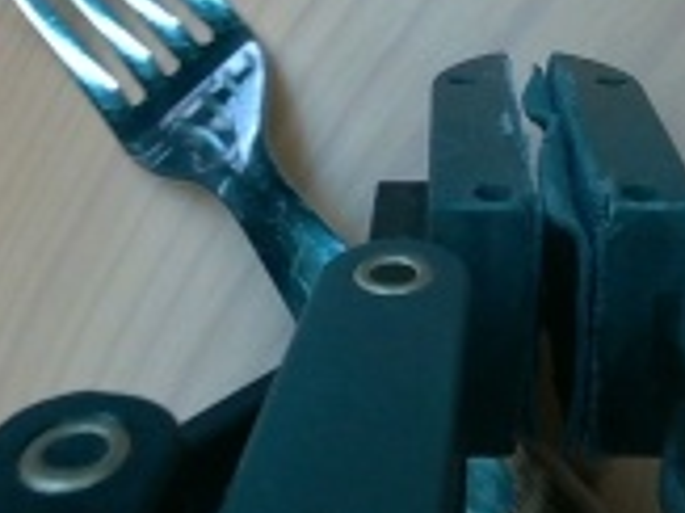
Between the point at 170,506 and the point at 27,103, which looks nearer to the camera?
the point at 170,506

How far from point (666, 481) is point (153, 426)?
0.045 m

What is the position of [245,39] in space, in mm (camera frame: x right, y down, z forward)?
(-14, -31, 131)

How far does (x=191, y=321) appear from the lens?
4.83 inches

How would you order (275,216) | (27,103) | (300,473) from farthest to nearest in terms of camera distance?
(27,103) → (275,216) → (300,473)

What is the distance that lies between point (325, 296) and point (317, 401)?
0.47 inches

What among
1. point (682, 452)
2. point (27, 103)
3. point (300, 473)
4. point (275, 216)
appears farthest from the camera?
point (27, 103)

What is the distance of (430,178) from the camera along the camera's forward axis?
0.084 m

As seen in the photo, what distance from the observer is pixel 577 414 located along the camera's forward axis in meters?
0.085

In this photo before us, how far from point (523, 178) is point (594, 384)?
2.0 cm

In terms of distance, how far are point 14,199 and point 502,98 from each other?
0.077 meters

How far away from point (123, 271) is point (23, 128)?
0.031m

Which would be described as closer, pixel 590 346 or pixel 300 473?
pixel 300 473

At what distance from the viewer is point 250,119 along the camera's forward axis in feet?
0.418

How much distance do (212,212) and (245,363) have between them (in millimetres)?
22

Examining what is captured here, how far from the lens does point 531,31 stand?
0.116m

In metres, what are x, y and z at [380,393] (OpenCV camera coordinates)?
(0.003, 0.009, 0.063)

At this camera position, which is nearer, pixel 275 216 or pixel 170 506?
pixel 170 506

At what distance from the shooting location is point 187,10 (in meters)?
0.136

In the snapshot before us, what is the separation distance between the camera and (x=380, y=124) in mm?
121

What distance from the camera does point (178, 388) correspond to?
0.121 meters

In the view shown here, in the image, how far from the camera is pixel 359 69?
124 mm

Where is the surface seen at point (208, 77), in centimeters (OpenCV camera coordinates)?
(-1.9, -2.6, 13.2)
